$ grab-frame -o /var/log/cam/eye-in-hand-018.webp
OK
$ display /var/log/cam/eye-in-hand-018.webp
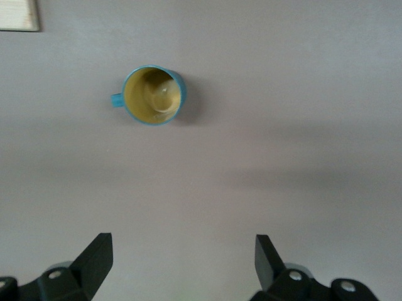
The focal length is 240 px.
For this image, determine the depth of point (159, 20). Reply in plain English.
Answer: Its depth is about 38.8 centimeters.
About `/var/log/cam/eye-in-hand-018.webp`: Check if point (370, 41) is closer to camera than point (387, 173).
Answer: yes
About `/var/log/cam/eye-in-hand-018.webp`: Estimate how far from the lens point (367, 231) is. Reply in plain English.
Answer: I'd say 48.0 centimeters.
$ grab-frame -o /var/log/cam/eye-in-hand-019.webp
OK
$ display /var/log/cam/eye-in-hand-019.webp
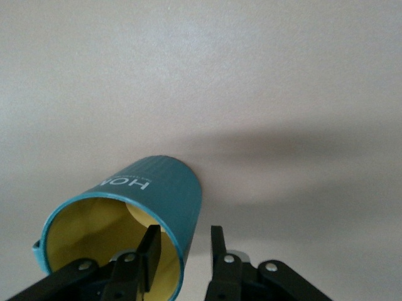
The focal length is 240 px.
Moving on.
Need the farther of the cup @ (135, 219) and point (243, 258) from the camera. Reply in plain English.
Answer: The cup @ (135, 219) sits farther back.
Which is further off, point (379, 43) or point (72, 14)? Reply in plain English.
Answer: It would be point (72, 14).
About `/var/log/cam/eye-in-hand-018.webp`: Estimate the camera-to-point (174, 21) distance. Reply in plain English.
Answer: Somewhere near 38.7 centimeters.
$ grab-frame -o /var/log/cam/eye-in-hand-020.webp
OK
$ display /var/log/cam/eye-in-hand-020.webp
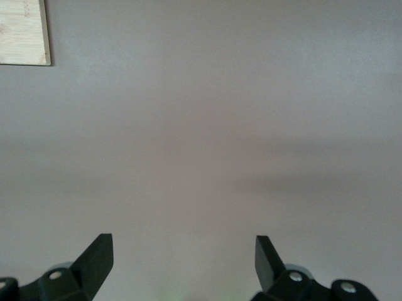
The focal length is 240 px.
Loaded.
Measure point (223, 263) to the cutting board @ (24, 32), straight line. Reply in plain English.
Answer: Around 68.9 centimeters, point to point.
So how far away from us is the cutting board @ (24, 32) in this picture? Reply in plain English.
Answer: Somewhere near 48.8 centimeters.
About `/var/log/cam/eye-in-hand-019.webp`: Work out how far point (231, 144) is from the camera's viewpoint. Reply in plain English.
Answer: The depth is 20.7 centimeters.
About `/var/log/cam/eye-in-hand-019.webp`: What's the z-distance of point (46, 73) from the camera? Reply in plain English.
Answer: Close to 21.7 centimeters.
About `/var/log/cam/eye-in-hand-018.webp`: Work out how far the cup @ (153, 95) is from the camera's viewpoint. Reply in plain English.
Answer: It's roughly 42.4 centimeters from the lens.
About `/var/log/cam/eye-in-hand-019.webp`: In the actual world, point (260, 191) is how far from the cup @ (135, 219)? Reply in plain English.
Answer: Looks like 11.8 centimeters.
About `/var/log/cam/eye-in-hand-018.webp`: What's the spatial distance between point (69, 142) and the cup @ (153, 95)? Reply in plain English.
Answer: approx 18.7 centimeters
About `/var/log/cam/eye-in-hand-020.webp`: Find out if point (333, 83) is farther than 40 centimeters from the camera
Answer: yes
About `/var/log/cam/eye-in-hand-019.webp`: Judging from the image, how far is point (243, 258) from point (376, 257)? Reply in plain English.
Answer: Around 12.9 centimeters, point to point.
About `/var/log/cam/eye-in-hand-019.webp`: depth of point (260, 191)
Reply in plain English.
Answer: 21.2 centimeters.
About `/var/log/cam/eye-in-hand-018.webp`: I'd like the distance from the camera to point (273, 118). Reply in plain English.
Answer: The camera is 42.5 centimeters from point (273, 118).
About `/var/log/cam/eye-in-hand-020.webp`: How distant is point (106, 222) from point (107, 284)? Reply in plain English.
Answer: Looks like 18.7 centimeters.
